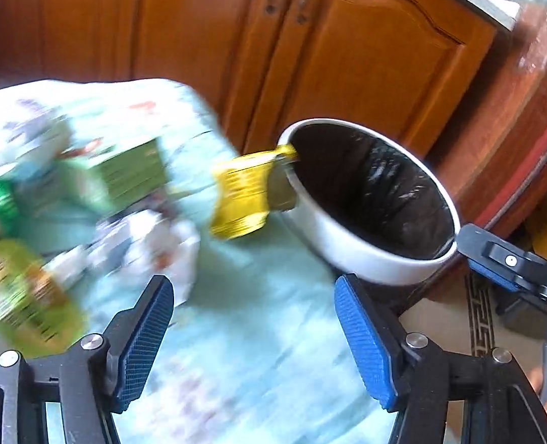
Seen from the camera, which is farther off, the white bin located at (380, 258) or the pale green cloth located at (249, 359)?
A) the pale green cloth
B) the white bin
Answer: B
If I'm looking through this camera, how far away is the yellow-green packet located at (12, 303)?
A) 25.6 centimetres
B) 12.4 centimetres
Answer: B
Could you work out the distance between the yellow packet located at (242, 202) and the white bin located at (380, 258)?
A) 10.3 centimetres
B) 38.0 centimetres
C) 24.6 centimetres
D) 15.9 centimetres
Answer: A
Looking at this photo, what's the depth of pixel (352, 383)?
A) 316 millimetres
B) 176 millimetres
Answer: B
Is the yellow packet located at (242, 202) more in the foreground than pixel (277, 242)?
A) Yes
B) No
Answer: A
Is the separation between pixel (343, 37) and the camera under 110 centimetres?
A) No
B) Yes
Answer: B
